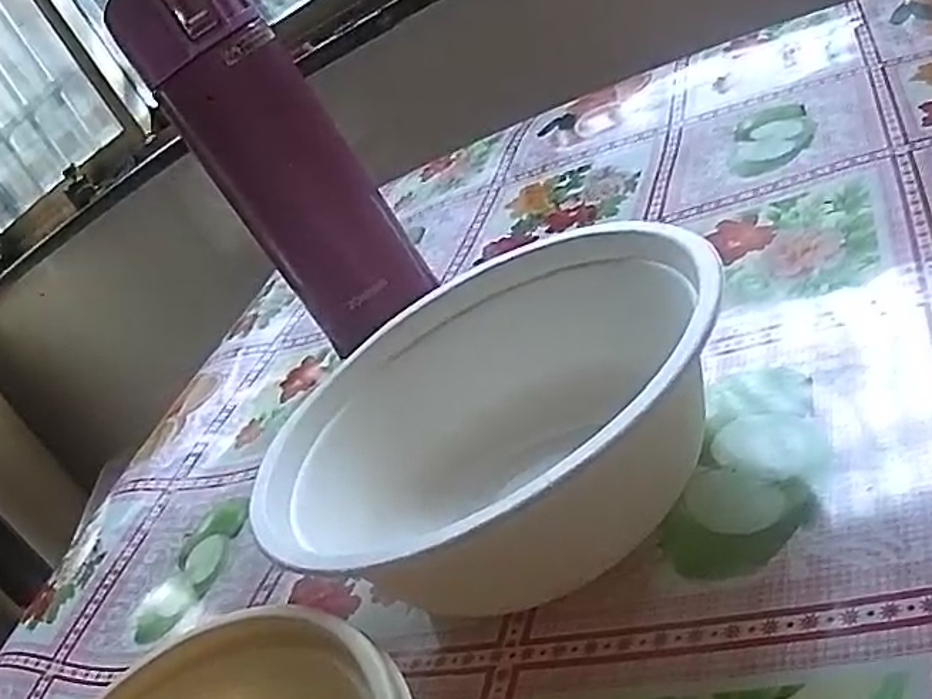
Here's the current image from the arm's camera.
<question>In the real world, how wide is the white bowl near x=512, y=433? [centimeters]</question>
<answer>About 11.9 cm across.</answer>
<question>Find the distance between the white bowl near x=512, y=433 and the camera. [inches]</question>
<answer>Roughly 11.8 in.</answer>
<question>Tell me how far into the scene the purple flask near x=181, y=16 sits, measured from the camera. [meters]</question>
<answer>Around 0.317 m.</answer>
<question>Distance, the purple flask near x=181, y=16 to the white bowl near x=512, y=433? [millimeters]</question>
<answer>My estimate is 229 mm.</answer>
